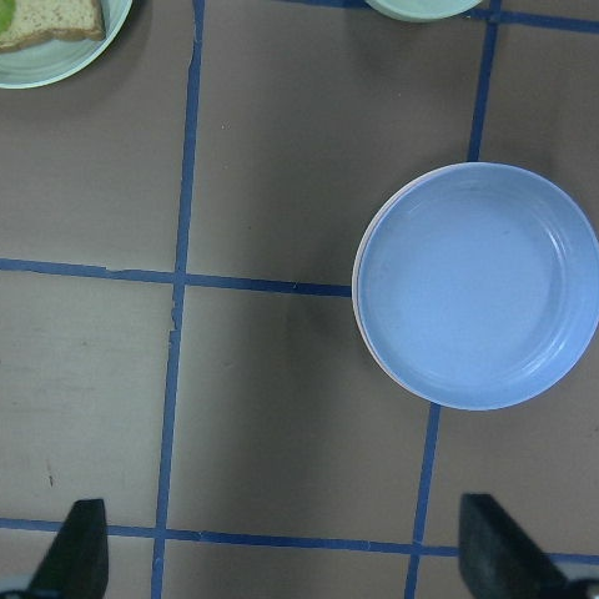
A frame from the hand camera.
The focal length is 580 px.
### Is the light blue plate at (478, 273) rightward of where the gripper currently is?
Yes.

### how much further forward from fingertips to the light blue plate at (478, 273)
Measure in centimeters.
Around 35.6 centimeters forward.

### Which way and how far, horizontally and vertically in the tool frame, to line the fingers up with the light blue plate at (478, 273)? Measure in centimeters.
Move 19.9 centimeters right and 4.2 centimeters up.

